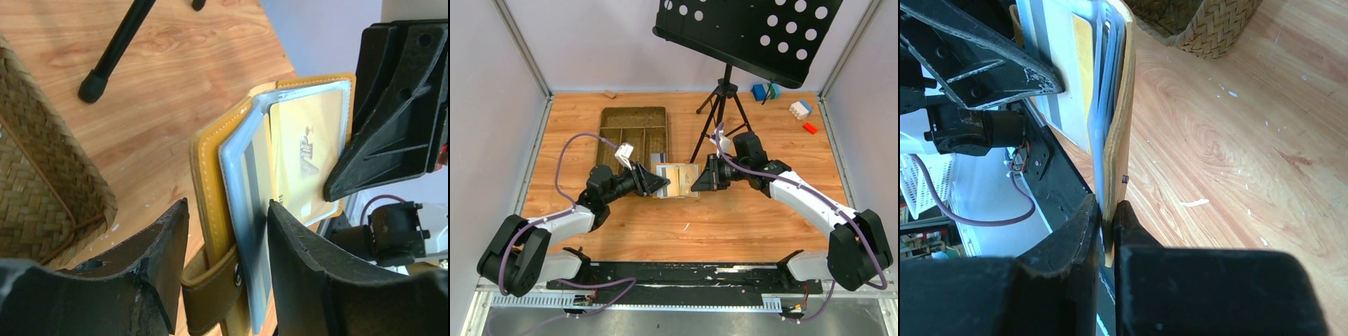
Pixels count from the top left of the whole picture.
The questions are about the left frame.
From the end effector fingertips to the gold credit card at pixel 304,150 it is six centimetres.
